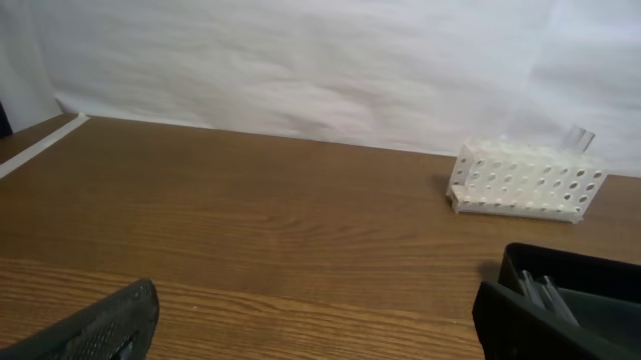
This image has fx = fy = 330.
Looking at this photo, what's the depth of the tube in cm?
The camera is 50.4 cm from the tube.
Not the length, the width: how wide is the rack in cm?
I'd estimate 9.8 cm.
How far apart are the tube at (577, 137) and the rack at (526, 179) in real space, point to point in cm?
About 16.1 cm apart.
